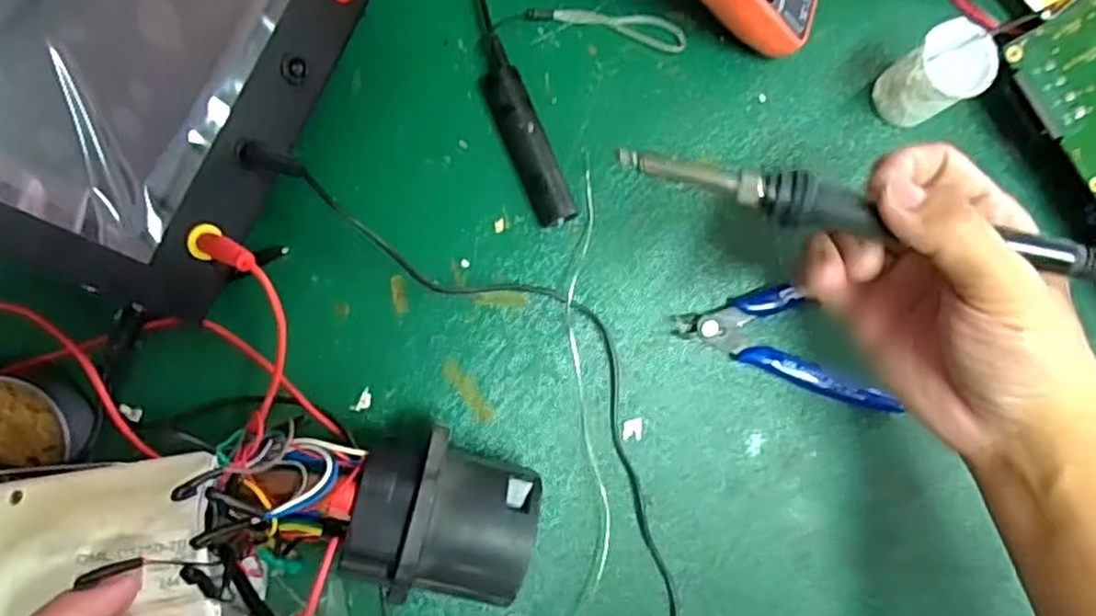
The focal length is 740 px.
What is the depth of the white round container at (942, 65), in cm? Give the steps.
Edges: (871, 103), (995, 41)
Real size: about 7.1 cm
Size in pixels = sqrt((995 - 871)^2 + (103 - 41)^2) = 139 px
Depth = focal length * real size / size in pixels = 740 * 7.1 / 139 = 37.8 cm
